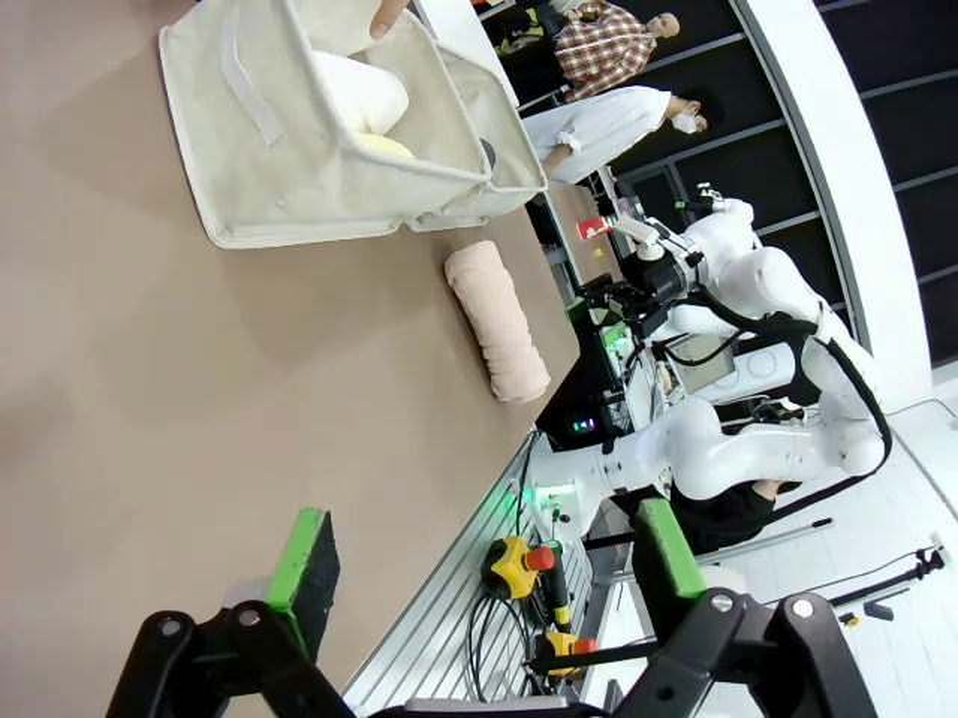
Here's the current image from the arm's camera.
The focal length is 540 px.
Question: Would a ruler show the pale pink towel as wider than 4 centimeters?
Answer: Yes

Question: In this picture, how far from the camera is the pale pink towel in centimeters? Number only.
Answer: 66.3

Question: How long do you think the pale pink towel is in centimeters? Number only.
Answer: 20.7

